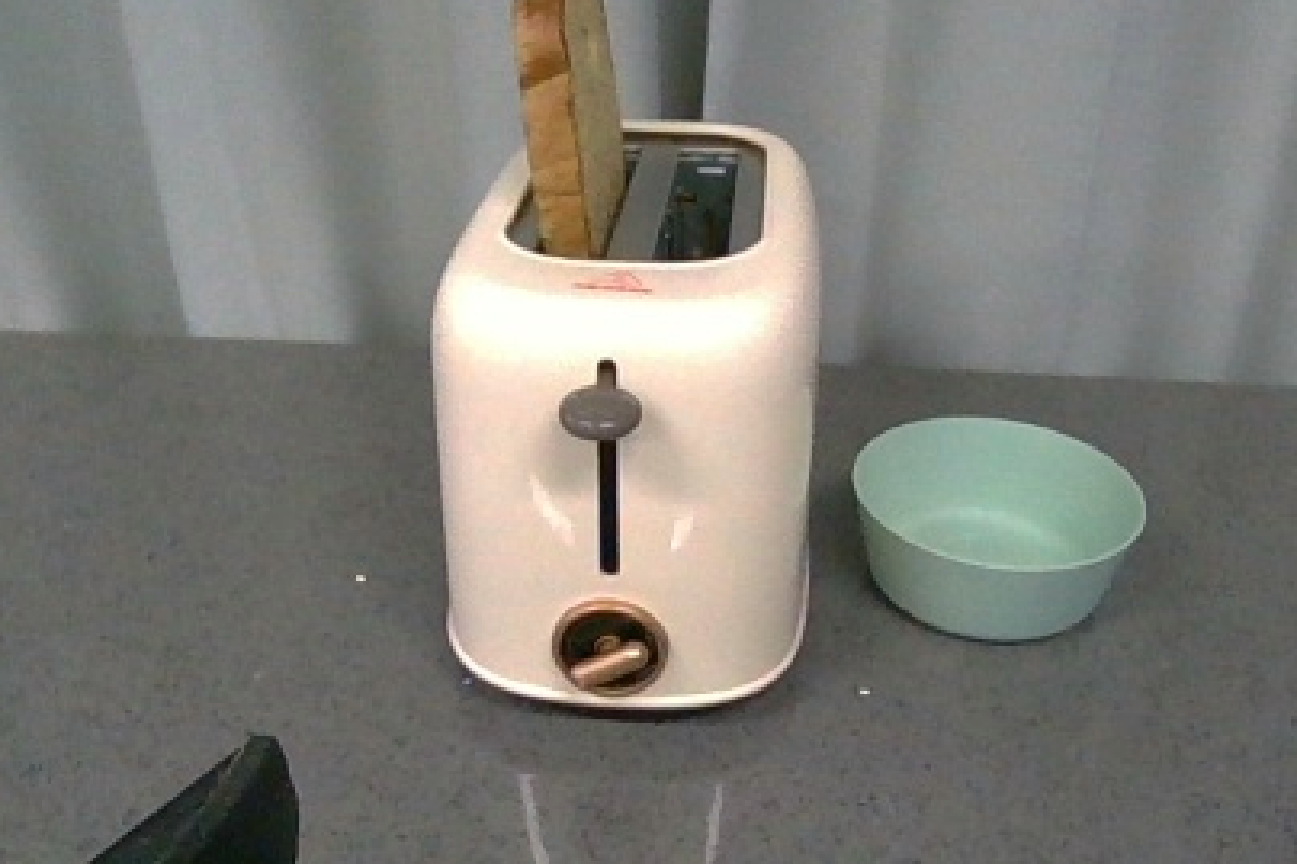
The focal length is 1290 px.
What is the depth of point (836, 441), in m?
0.67
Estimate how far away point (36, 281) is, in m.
0.74
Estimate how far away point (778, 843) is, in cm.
42.3
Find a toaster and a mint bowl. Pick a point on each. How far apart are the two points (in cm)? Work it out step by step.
Toaster: at (627, 393), depth ≈ 37.9 cm
Mint bowl: at (996, 521), depth ≈ 58.4 cm
Difference across the image ≈ 16.4 cm
Depth difference = 58.4 - 37.9 = 20.5 cm
Straight-line distance = √(difference across the image² + depth difference²) = √(16.4² + 20.5²) = 26.3 cm
